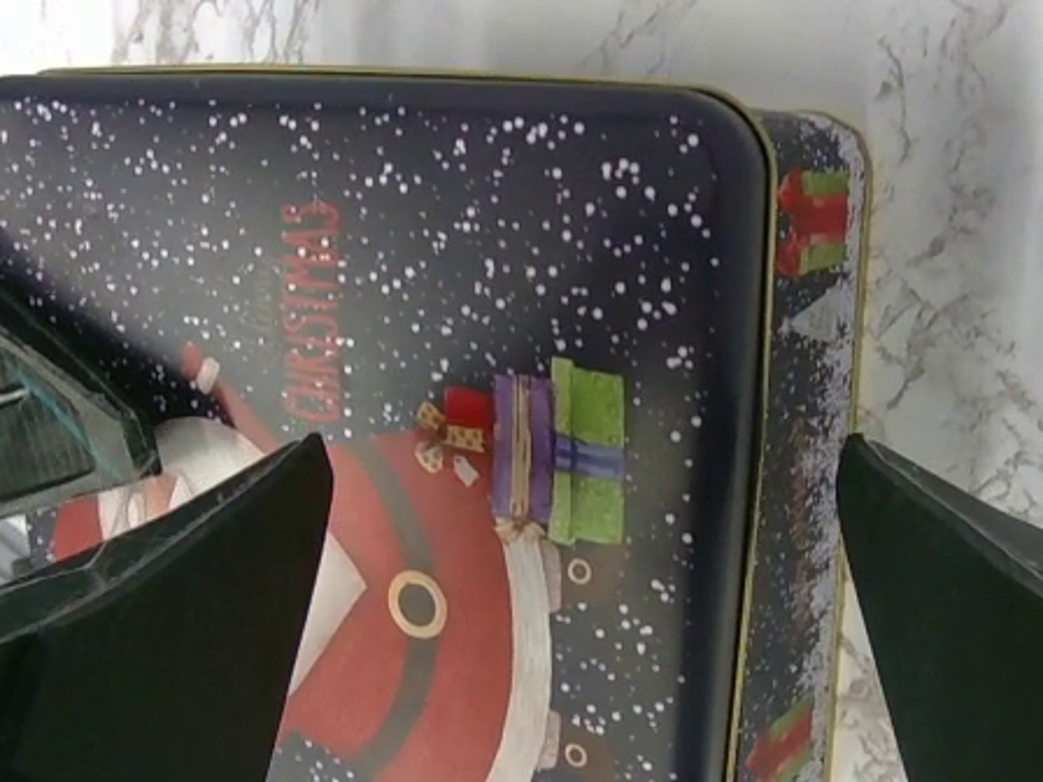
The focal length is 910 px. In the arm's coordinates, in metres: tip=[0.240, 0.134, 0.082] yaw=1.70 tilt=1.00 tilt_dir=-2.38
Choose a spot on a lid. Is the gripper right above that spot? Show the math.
Lid: pixel (436, 313)
Going straight down, the gripper lands at: (579, 464)
Offset right in the image ≈ -0.024 m
Offset up in the image ≈ 0.024 m
Image right, in the arm's axes = (cos(yaw), sin(yaw)) = (cos(1.70), sin(1.70)) = (-0.129, 0.992)
Image up, in the arm's axes = (-sin(yaw), cos(yaw)) = (-0.992, -0.129)
Move = offset right · image right + offset up · image up = -0.024 · (-0.129, 0.992) + 0.024 · (-0.992, -0.129) = (-0.021, -0.027) m
Target = tip + move = (0.240, 0.134) + (-0.021, -0.027) = (0.219, 0.107) m
Distance to move = √((-0.021)² + (-0.027)²) = 0.034 m
Lined up (within 0.02 m)? 0.034 ≥ 0.02, so no
